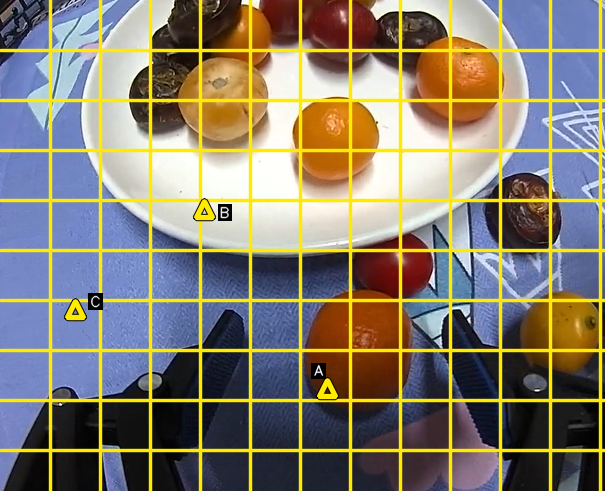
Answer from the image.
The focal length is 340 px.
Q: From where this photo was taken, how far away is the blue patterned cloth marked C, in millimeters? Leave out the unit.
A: 148
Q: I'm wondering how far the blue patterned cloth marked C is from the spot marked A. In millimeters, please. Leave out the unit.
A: 139
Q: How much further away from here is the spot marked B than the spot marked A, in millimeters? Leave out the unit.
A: 37
